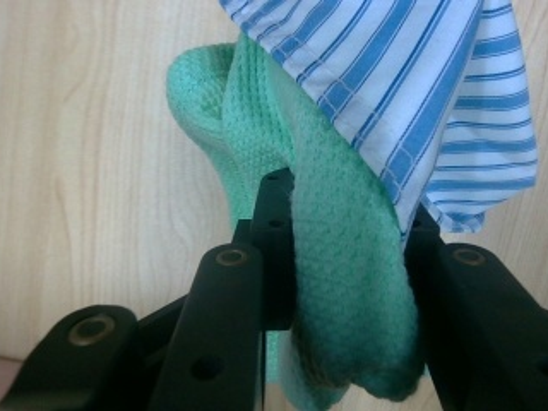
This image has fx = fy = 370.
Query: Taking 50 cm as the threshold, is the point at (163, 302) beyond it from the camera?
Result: Nope
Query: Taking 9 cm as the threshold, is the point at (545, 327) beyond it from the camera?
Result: Nope
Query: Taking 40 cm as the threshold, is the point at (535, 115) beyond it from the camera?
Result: Nope
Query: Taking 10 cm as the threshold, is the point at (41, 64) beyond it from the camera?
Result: Yep
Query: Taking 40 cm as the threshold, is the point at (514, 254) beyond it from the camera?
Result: Nope
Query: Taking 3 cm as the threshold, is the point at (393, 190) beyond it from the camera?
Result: Yep
